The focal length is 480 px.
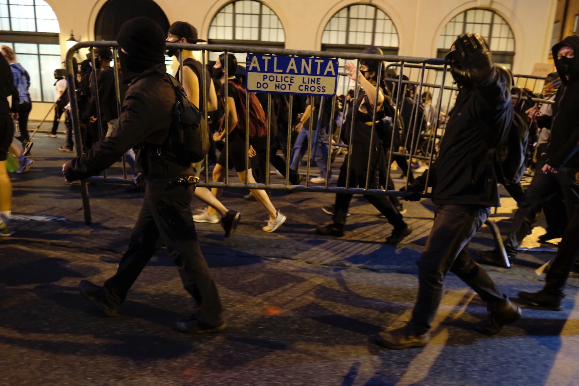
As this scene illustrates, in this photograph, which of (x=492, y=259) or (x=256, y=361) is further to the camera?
(x=492, y=259)

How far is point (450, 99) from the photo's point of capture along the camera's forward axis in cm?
717

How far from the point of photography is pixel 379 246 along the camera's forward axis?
5184 mm

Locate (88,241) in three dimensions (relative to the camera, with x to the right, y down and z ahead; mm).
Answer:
(-2056, 491, 4879)

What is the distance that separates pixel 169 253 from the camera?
3.06 meters

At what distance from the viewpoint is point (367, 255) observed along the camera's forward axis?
4887 mm

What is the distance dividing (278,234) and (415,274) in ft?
5.45

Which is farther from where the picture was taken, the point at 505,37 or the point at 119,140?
the point at 505,37

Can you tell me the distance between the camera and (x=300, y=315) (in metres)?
3.50

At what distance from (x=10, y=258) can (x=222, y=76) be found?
2.96 m

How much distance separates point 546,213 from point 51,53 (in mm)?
19992

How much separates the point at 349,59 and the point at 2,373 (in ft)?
11.5

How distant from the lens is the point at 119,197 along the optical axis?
6.73 meters

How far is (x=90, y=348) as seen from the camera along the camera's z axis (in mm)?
2939

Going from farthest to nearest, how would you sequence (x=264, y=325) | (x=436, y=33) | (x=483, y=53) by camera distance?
(x=436, y=33) > (x=264, y=325) > (x=483, y=53)

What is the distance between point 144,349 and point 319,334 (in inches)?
44.5

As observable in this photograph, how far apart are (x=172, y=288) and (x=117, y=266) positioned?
71cm

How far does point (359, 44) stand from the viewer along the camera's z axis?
747 inches

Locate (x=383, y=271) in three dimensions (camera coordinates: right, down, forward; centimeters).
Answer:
(88, 74, 446)

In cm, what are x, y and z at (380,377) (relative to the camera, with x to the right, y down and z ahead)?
(53, 107, 277)

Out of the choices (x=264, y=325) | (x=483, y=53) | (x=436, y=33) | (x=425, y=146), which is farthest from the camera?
(x=436, y=33)

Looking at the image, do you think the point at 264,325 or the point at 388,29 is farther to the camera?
the point at 388,29

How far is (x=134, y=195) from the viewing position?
6.86 metres
